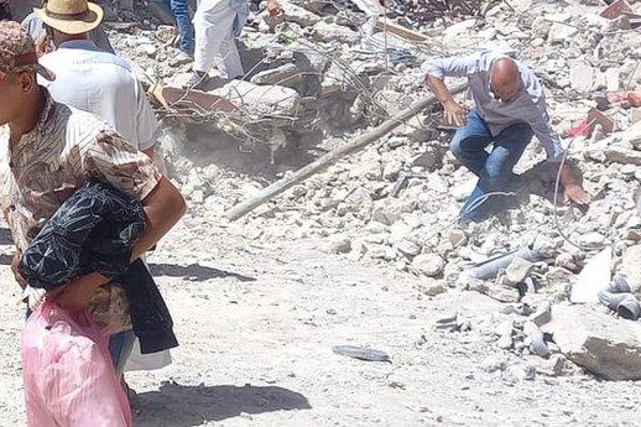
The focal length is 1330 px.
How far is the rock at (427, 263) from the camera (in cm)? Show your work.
Edges: (409, 265), (446, 265)
True span ≈ 21.7 cm
Span in the image = 446 - 409 = 37 px
Depth = focal length · true span / span in the image = 1330 · 21.7 / 37 = 780.0 cm
